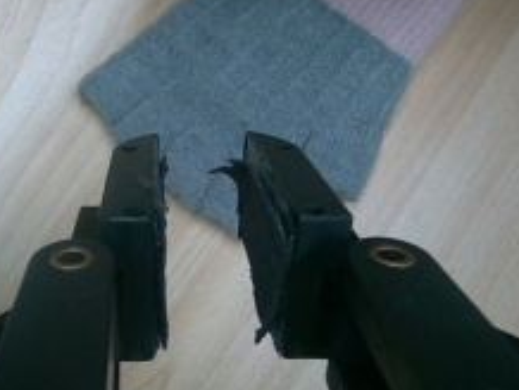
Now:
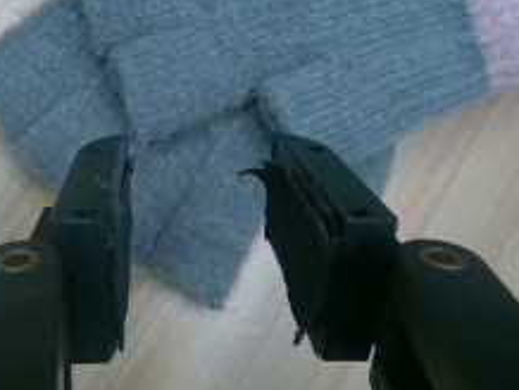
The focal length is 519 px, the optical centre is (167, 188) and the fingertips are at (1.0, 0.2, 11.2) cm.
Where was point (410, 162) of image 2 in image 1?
[395, 150]
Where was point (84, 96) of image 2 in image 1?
[160, 97]
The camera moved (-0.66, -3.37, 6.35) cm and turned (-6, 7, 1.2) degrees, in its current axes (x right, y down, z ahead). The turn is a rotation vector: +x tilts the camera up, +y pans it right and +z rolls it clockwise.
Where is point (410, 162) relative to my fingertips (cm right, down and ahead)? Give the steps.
Same point in image 1: (395, 150)
Lens distortion: small
With the camera's turn undone = (395, 150) rotated by (6, -7, -1.2) degrees = (324, 94)
Disparity in x = 324 - 410 = -86 px
Pixels from centre = 324 - 167 = 157 px
Depth = (focal length × move right - pixels from centre × move ahead) / disparity = (519 × (-0.66) - 157 × 6.35) / (-86) = (-342.54 - 996.95) / (-86) = -1339.49 / (-86) = 15.6 cm
Right of the camera = (x - centre x) × depth / focal length = (410 - 167) × 15.6 / 519 = 7.3 cm
Down from the camera = (y - centre y) × depth / focal length = (162 - 188) × 15.6 / 519 = -0.8 cm
Offset = (right, down, depth) - fingertips = (7.3, -0.8, 15.6) - (1.0, 0.2, 11.2) = (6.3, -1.0, 4.4) cm
Between the fingers? no
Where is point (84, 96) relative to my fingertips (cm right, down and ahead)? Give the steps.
Same point in image 1: (160, 97)
Lens distortion: small
With the camera's turn undone = (160, 97) rotated by (6, -7, -1.2) degrees = (93, 39)
Disparity in y = 39 - 96 = -57 px
Pixels from centre = 39 - 188 = -149 px
Depth = (focal length × move down - pixels from centre × move ahead) / disparity = (519 × (-3.37) - (-149) × 6.35) / (-57) = (-1749.03 - (-946.15)) / (-57) = -802.88 / (-57) = 14.1 cm
Right of the camera = (x - centre x) × depth / focal length = (84 - 167) × 14.1 / 519 = -2.3 cm
Down from the camera = (y - centre y) × depth / focal length = (96 - 188) × 14.1 / 519 = -2.5 cm
Offset = (right, down, depth) - fingertips = (-2.3, -2.5, 14.1) - (1.0, 0.2, 11.2) = (-3.3, -2.7, 2.9) cm
Between the fingers? no
